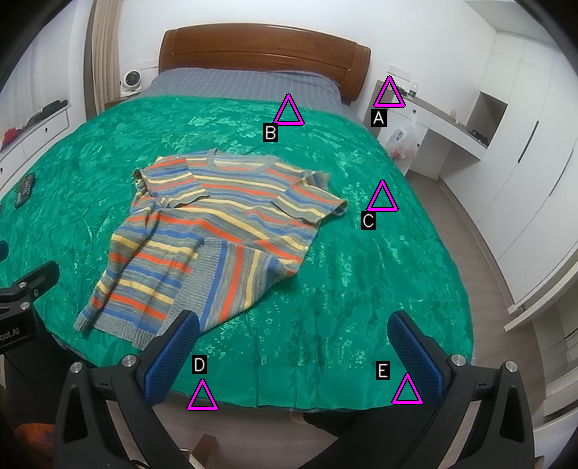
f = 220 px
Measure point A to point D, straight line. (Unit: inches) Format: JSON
{"result_in": 75.3}

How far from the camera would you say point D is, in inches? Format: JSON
{"result_in": 8.2}

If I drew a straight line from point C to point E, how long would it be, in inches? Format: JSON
{"result_in": 16.6}

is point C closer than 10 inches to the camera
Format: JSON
{"result": false}

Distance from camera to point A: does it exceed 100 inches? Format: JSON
{"result": false}

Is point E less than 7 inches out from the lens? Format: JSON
{"result": false}

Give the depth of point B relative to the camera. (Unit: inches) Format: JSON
{"result_in": 34.9}

